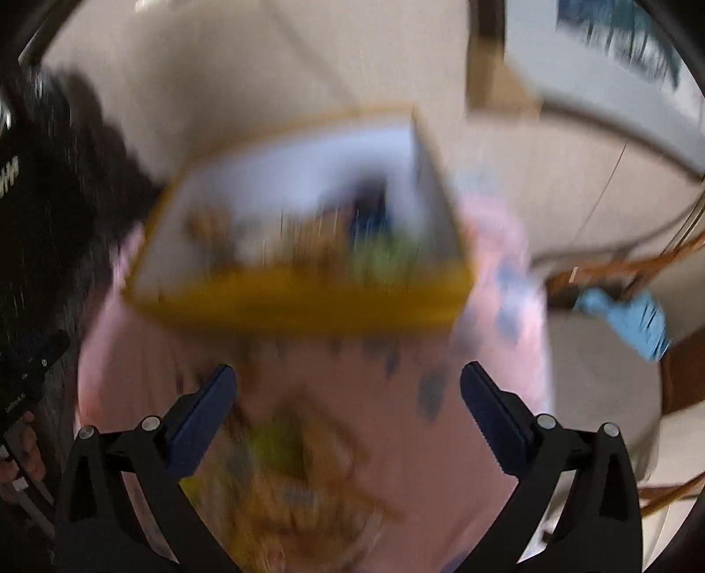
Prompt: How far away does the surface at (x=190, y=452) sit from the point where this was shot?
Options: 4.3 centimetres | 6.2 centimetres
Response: 6.2 centimetres

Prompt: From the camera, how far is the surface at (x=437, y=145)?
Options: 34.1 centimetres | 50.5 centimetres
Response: 34.1 centimetres

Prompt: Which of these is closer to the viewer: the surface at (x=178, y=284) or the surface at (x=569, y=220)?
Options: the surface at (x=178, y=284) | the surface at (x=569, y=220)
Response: the surface at (x=178, y=284)

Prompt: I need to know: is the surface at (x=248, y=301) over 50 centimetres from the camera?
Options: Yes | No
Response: No

